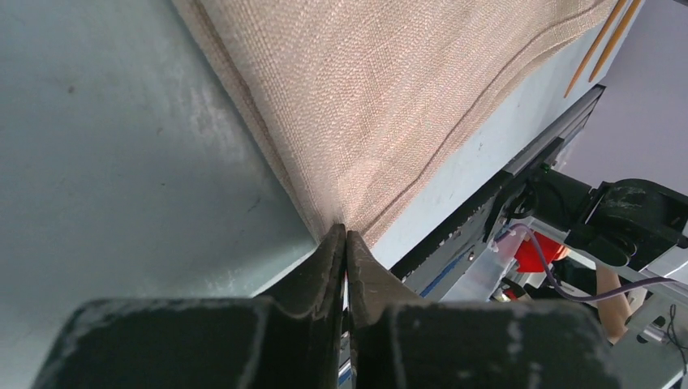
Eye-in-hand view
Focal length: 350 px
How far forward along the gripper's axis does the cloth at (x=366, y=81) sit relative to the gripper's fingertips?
0.018 metres
